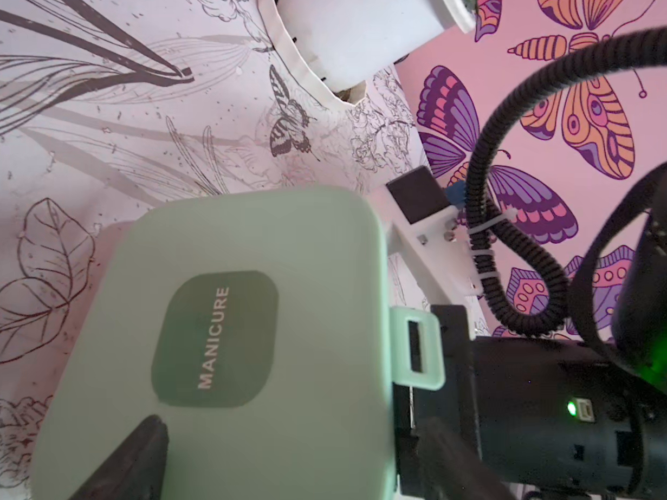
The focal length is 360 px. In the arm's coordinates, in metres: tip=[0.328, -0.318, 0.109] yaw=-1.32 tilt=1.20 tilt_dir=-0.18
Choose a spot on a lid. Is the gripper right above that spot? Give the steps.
Lid: pixel (272, 251)
Where the gripper would land: (297, 439)
Offset right in the image ≈ -0.004 m
Offset up in the image ≈ 0.054 m
Image right, in the arm's axes = (cos(yaw), sin(yaw)) = (cos(-1.32), sin(-1.32)) = (0.248, -0.969)
Image up, in the arm's axes = (-sin(yaw), cos(yaw)) = (0.969, 0.248)
Move = offset right × image right + offset up × image up = -0.004 × (0.248, -0.969) + 0.054 × (0.969, 0.248) = (0.051, 0.017) m
Goal = tip + move = (0.328, -0.318) + (0.051, 0.017) = (0.379, -0.301) m
Distance to move = √(0.051² + 0.017²) = 0.054 m
Lined up (within 0.02 m)? 0.054 ≥ 0.02, so no
